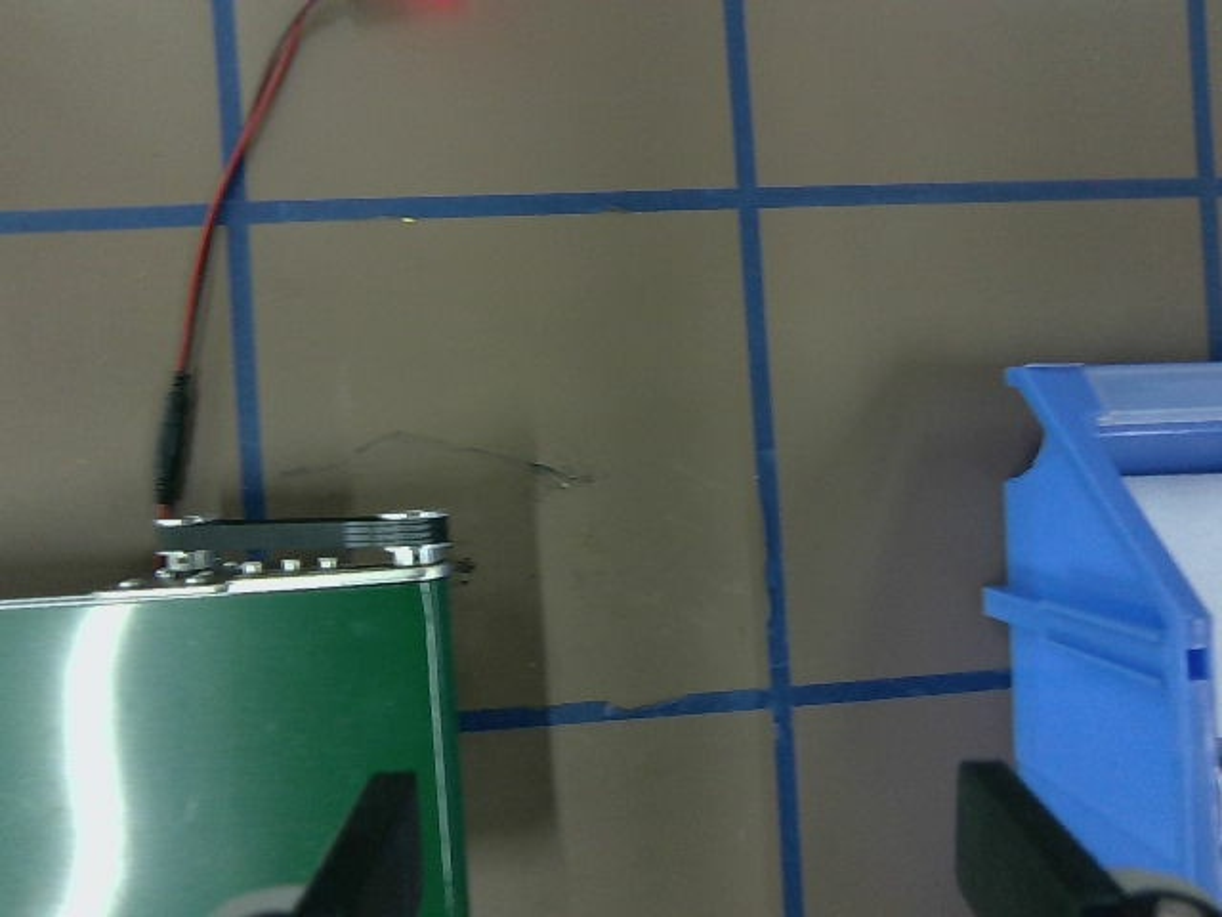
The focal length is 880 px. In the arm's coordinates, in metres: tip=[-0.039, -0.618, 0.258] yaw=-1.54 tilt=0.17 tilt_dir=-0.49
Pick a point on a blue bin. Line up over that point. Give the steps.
Blue bin: pixel (1100, 606)
Spot straight below the gripper: (598, 612)
Error right in the picture ≈ 0.197 m
Error up in the picture ≈ 0.006 m
Picture right, in the arm's axes = (cos(yaw), sin(yaw)) = (cos(-1.54), sin(-1.54)) = (0.031, -1.000)
Picture up, in the arm's axes = (-sin(yaw), cos(yaw)) = (1.000, 0.031)
Move = error right · picture right + error up · picture up = 0.197 · (0.031, -1.000) + 0.006 · (1.000, 0.031) = (0.012, -0.197) m
Target = tip + move = (-0.039, -0.618) + (0.012, -0.197) = (-0.027, -0.815) m
Length of the move = √(0.012² + (-0.197)²) = 0.197 m
Lined up to begin with (within 0.02 m)? 0.197 ≥ 0.02, so no
